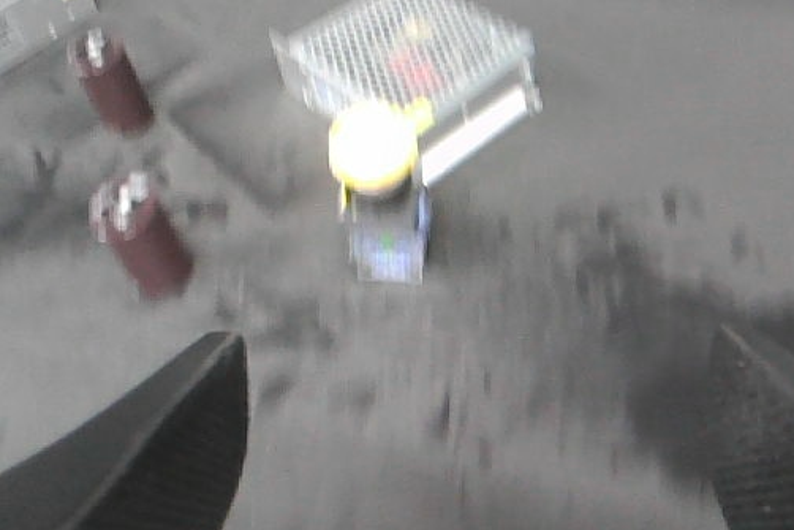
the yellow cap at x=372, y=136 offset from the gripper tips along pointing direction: 9 in.
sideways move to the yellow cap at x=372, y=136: 2 in to the left.
